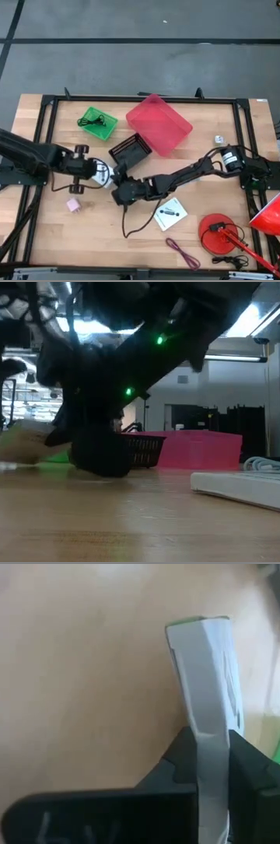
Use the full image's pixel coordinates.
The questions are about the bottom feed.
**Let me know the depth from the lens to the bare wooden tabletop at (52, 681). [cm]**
10.9 centimetres.

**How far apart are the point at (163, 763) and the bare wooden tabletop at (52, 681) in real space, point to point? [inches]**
2.4 inches.

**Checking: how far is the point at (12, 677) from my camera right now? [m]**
0.099 metres.

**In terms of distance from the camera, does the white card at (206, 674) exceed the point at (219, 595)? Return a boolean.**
False

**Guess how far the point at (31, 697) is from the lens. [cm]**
10.3 centimetres.

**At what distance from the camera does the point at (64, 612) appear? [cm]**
11.4 centimetres.

